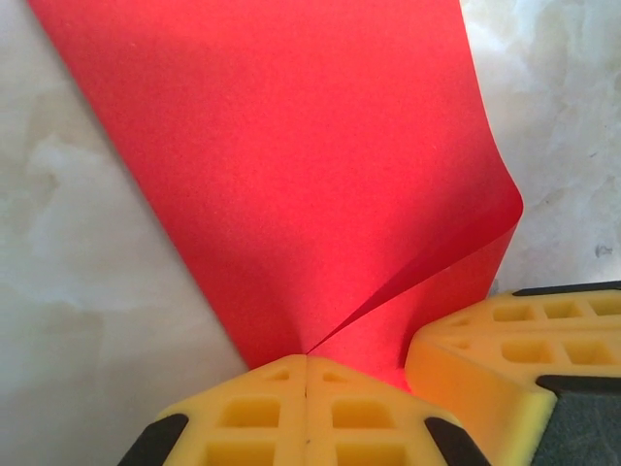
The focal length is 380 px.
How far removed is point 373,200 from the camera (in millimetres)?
97

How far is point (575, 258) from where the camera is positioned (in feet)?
0.500

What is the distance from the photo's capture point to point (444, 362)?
0.090 m

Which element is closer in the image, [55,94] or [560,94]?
[55,94]

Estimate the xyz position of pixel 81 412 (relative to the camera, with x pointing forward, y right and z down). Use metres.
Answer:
(0.073, -0.043, 0.034)

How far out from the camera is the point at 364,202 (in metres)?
0.096

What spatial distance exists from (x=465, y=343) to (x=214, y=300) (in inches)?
2.38

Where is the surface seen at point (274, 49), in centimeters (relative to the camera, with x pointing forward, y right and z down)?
(7.9, -0.6, -3.9)

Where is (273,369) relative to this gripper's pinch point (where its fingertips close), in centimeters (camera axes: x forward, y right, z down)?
(-1.2, -0.8, -0.6)

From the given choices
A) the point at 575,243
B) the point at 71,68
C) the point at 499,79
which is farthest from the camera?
the point at 575,243

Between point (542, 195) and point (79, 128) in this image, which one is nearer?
point (79, 128)

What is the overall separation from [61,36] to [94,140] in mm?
17

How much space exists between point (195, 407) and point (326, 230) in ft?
0.154

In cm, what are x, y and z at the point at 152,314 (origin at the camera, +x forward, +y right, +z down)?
(7.7, -3.1, 1.6)

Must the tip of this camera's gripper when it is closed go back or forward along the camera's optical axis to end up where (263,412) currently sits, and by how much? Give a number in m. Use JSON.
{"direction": "back", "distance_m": 0.022}

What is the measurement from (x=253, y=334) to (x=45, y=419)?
0.042 meters

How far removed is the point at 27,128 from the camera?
0.206ft

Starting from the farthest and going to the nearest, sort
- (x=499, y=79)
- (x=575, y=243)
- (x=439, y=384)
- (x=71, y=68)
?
(x=575, y=243) > (x=499, y=79) > (x=439, y=384) > (x=71, y=68)

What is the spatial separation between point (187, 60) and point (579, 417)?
0.309ft

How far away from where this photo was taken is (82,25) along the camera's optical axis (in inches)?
2.46

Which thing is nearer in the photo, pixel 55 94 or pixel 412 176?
pixel 55 94

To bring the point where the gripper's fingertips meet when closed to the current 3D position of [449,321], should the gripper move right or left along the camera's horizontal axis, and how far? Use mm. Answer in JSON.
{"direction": "right", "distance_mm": 40}

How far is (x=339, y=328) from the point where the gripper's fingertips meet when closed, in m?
0.014

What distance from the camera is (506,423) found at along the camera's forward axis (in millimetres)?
72

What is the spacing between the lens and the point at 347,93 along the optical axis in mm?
89

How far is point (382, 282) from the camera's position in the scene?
0.102m

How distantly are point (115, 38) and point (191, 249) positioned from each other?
0.130 feet
